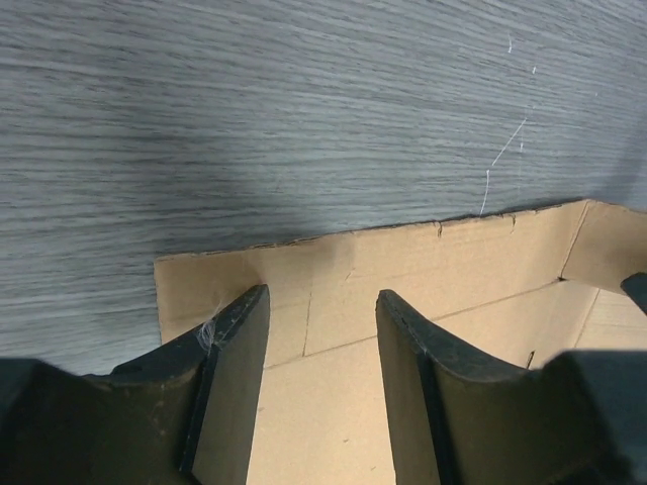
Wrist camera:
Robot, is the box near (522,283) under 70 millimetres from your finger tips? Yes or no?

No.

